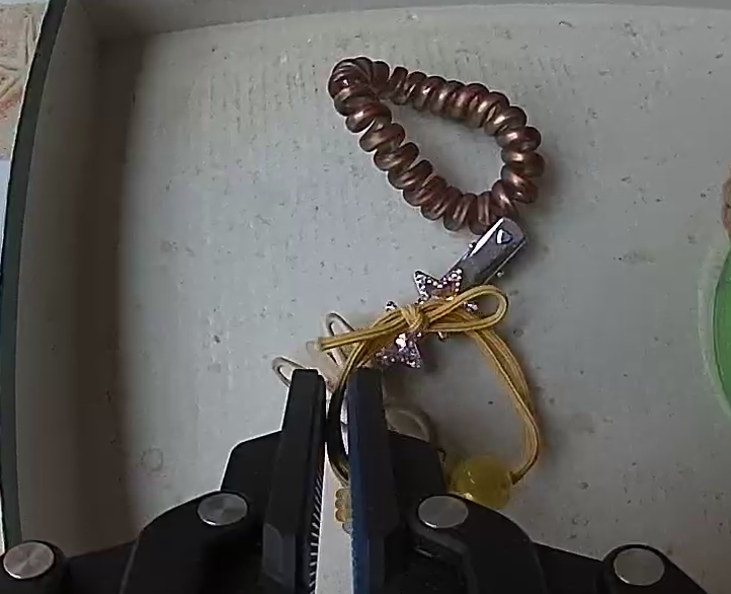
What is the depth value of the shallow grey tray at x=92, y=163? (Unit: meters) 0.162
Estimate the distance between the camera and the yellow bead at x=481, y=481. (Unit: meters) 0.136
Estimate the distance between the camera and point x=310, y=418. (Unit: meters) 0.105
Taking depth into account, what's the distance between the silver star clip at x=482, y=256 and the shallow grey tray at x=92, y=163? (Unit: meters) 0.109
